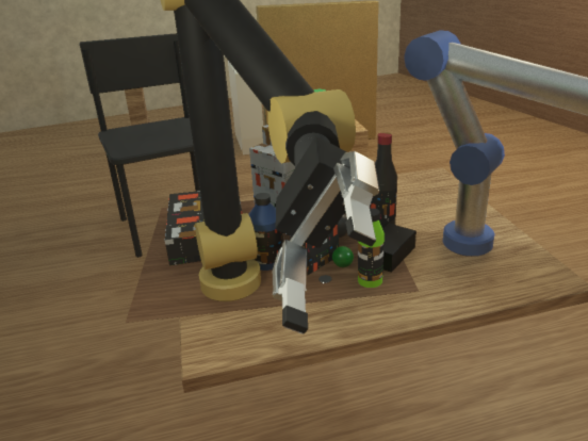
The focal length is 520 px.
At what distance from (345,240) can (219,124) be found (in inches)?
16.87

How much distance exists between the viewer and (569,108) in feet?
2.914

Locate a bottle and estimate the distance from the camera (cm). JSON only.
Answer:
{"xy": [265, 231], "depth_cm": 101.6}

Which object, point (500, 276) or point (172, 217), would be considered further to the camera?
point (172, 217)

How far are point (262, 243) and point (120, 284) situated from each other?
4.247ft

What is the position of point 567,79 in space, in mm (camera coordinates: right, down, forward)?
(480, -248, 871)

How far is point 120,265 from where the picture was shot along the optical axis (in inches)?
89.27

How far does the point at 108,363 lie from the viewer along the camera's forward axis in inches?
69.00

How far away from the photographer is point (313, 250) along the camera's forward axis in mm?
1021

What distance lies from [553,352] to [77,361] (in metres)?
1.554

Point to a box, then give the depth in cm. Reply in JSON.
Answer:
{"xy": [396, 245], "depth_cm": 103.3}

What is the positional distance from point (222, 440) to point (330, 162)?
1.174 m

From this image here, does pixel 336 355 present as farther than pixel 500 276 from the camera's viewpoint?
No

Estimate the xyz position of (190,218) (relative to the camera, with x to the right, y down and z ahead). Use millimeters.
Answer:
(-222, -4, 1138)

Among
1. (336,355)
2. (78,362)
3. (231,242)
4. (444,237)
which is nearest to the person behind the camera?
(336,355)

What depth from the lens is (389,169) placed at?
1075 mm

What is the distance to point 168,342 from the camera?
5.981 ft

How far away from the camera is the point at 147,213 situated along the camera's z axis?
2.684 m

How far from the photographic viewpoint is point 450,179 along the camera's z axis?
140.0 centimetres
